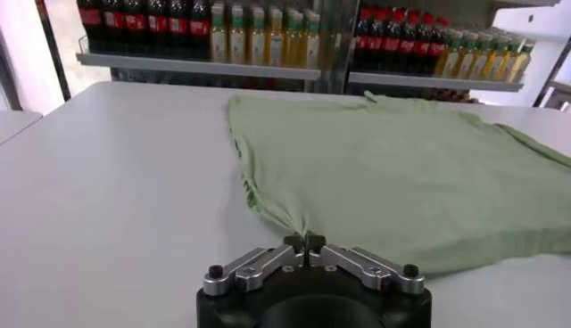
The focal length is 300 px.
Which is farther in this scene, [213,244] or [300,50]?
[300,50]

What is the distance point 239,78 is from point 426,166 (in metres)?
1.051

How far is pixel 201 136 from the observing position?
461mm

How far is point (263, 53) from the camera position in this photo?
1.139 m

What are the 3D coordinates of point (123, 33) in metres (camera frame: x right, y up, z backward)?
(-0.575, 0.480, -1.034)

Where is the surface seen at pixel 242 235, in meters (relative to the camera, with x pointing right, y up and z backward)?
(-0.044, -0.067, -0.297)

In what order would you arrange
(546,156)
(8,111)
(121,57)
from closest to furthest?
1. (8,111)
2. (546,156)
3. (121,57)

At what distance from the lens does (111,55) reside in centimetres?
104.3

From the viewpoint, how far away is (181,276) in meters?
0.250

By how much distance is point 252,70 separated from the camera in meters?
1.138

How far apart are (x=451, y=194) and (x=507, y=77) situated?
1.325 meters

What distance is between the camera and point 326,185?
374 mm

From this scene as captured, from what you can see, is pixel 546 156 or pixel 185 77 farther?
pixel 185 77

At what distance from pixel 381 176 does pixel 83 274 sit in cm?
35.1

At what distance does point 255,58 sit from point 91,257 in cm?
101.8

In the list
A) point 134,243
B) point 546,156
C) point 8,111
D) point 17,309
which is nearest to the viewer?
point 17,309

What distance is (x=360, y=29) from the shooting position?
1148 millimetres

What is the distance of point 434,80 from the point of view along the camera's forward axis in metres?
1.280

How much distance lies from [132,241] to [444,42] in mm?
1389

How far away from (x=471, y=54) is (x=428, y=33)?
232 millimetres

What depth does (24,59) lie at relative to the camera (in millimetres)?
1568

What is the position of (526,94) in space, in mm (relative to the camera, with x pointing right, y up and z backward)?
(1496, 458, -1809)
